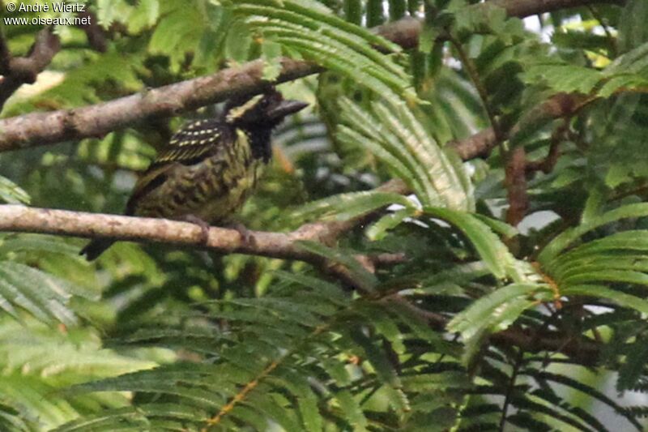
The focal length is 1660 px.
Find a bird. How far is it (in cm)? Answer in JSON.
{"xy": [209, 165], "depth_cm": 98.1}
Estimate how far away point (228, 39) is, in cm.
59.9
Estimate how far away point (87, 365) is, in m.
0.713
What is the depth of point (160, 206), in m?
0.984
